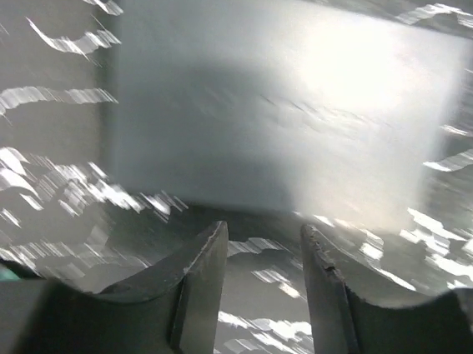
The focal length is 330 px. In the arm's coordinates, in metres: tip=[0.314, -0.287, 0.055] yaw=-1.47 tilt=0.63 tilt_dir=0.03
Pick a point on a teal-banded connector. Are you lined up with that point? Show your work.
Teal-banded connector: at (8, 272)
Where the gripper would land, going straight down: (260, 207)
Offset right in the image: about -0.151 m
Offset up in the image: about -0.042 m
Image right, in the arm's axes = (cos(yaw), sin(yaw)) = (cos(-1.47), sin(-1.47)) = (0.101, -0.995)
Image up, in the arm's axes = (-sin(yaw), cos(yaw)) = (0.995, 0.101)
Move = offset right * image right + offset up * image up = -0.151 * (0.101, -0.995) + (-0.042) * (0.995, 0.101) = (-0.057, 0.146) m
New position = tip + move = (0.314, -0.287) + (-0.057, 0.146) = (0.257, -0.141) m
Distance to move = sqrt((-0.057)^2 + 0.146^2) = 0.157 m
Lined up (within 0.02 m)? 0.157 >= 0.02, so no
